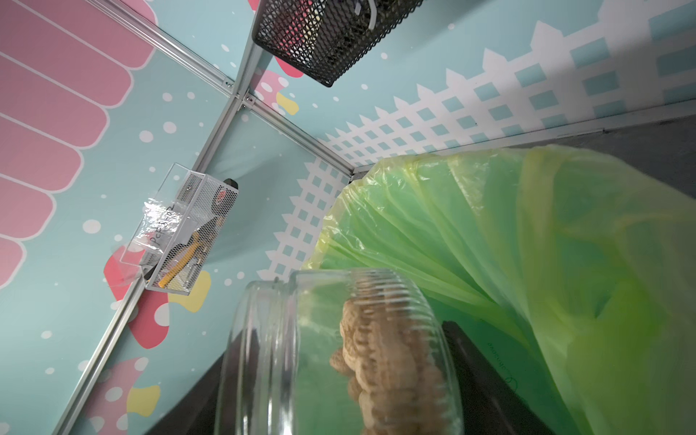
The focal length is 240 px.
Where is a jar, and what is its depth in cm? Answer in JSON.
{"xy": [298, 334], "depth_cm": 7.1}
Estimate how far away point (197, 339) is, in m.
0.679
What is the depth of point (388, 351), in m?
0.069
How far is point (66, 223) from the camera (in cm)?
54.5
